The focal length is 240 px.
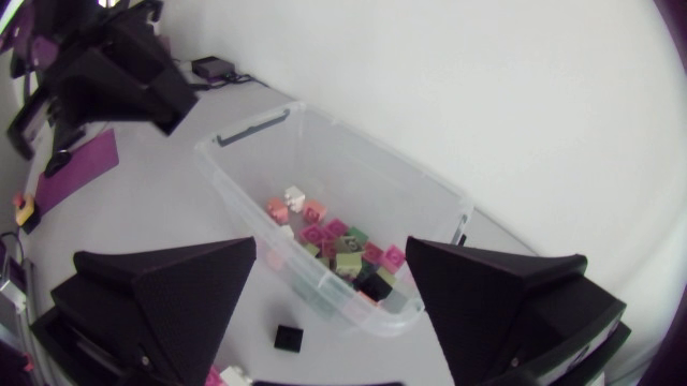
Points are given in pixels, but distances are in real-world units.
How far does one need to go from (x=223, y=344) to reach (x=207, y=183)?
0.308 metres

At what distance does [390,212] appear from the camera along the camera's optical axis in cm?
33.2

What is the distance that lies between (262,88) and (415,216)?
735 millimetres

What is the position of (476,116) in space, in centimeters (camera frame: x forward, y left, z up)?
(42.6, -29.0, 13.1)

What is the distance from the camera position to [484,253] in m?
0.065

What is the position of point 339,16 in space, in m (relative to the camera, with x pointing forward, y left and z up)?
(0.520, -0.015, 0.417)

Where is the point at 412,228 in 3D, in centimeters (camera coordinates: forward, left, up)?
(31.5, -10.7, -6.6)

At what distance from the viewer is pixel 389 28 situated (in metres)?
0.458

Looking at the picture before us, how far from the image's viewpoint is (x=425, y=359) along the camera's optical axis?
0.253m

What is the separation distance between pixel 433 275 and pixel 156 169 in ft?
1.868

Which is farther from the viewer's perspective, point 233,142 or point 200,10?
point 200,10

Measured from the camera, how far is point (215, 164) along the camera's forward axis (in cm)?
22.5

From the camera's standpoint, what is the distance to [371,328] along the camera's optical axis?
144 millimetres

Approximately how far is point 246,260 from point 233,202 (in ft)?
0.405

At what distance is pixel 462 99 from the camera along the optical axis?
1.414 ft

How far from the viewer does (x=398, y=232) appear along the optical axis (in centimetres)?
33.6

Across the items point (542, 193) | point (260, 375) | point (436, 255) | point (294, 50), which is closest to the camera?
point (436, 255)

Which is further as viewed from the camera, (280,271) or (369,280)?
(280,271)

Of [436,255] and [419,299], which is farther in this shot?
[419,299]

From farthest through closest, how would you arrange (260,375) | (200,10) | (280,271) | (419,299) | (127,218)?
(200,10) → (127,218) → (280,271) → (260,375) → (419,299)

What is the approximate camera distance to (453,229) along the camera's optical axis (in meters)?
0.233

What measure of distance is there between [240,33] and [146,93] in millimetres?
930

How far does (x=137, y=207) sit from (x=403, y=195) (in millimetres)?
476
